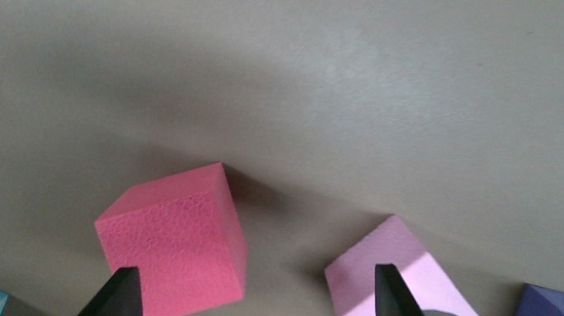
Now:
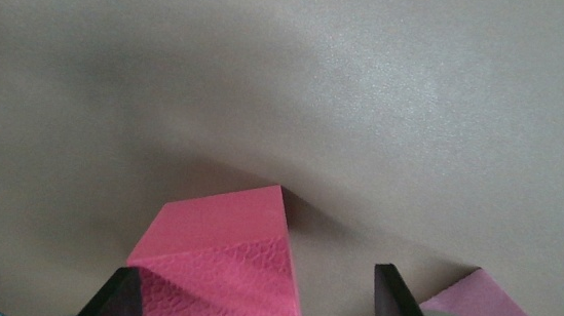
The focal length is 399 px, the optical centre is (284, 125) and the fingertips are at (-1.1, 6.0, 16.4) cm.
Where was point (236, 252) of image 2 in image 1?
[176, 206]
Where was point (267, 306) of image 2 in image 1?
[203, 246]
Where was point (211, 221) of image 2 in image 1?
[162, 191]
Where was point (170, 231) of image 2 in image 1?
[130, 201]
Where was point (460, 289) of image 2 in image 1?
[377, 232]
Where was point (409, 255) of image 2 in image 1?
[334, 210]
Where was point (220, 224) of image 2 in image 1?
[168, 192]
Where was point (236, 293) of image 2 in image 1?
[179, 238]
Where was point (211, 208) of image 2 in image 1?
[164, 184]
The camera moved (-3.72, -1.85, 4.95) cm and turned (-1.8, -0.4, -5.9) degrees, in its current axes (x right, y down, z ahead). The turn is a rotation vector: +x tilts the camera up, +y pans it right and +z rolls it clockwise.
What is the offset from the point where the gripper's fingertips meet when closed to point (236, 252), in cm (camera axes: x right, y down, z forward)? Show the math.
Match in image 1: (176, 206)
Lens distortion: small
Corrected for the turn = (176, 206) rotated by (1.8, 0.4, 5.9) degrees = (173, 182)
Disparity in y = 182 - 252 = -70 px
Pixels from centre = 182 - 125 = 57 px
Depth = (focal length * move down - pixels from centre * move ahead) / disparity = (399 * (-1.85) - 57 * 4.95) / (-70) = (-738.15 - 282.15) / (-70) = -1020.3 / (-70) = 14.6 cm
Right of the camera = (x - centre x) * depth / focal length = (236 - 284) * 14.6 / 399 = -1.8 cm
Down from the camera = (y - centre y) * depth / focal length = (252 - 125) * 14.6 / 399 = 4.6 cm
From the fingertips = (right, down, depth) - fingertips = (-1.8, 4.6, 14.6) - (-1.1, 6.0, 16.4) = (-0.7, -1.4, -1.8) cm
Is that point where the fingertips would close? maybe
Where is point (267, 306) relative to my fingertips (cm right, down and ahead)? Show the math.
Match in image 1: (203, 246)
Lens distortion: small
Corrected for the turn = (203, 246) rotated by (1.8, 0.4, 5.9) degrees = (195, 224)
Disparity in y = 224 - 306 = -82 px
Pixels from centre = 224 - 125 = 99 px
Depth = (focal length * move down - pixels from centre * move ahead) / disparity = (399 * (-1.85) - 99 * 4.95) / (-82) = (-738.15 - 490.05) / (-82) = -1228.2 / (-82) = 15.0 cm
Right of the camera = (x - centre x) * depth / focal length = (267 - 284) * 15.0 / 399 = -0.6 cm
Down from the camera = (y - centre y) * depth / focal length = (306 - 125) * 15.0 / 399 = 6.8 cm
From the fingertips = (right, down, depth) - fingertips = (-0.6, 6.8, 15.0) - (-1.1, 6.0, 16.4) = (0.5, 0.8, -1.4) cm
Is that point where the fingertips would close? yes
